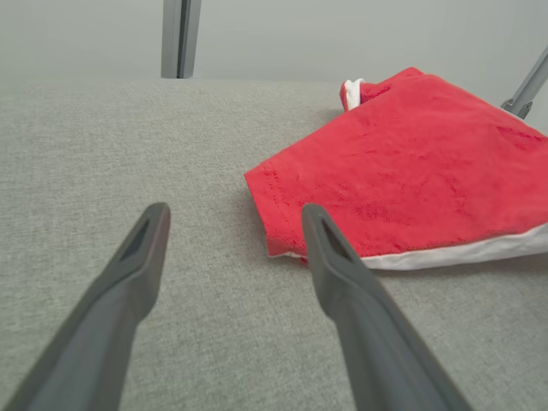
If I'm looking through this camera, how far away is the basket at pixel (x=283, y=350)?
can't see any basket
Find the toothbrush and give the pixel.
toothbrush not found
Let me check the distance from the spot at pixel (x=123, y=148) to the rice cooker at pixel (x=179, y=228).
not in frame
